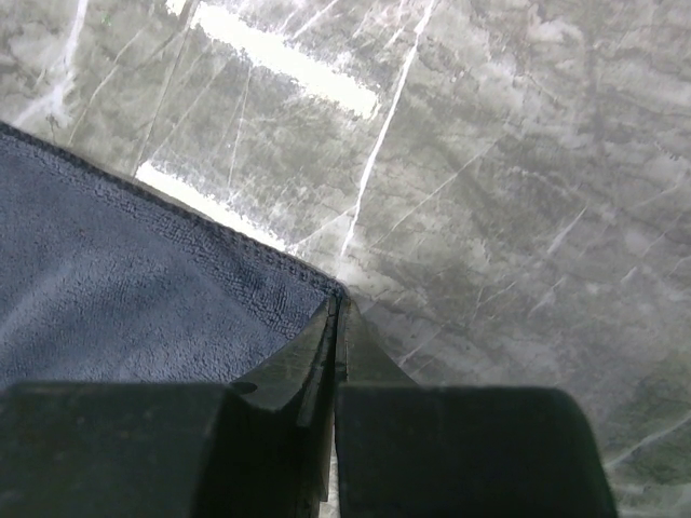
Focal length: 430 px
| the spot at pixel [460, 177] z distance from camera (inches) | 5.3 |
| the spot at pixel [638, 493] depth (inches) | 6.0 |
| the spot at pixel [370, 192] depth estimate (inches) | 5.5 |
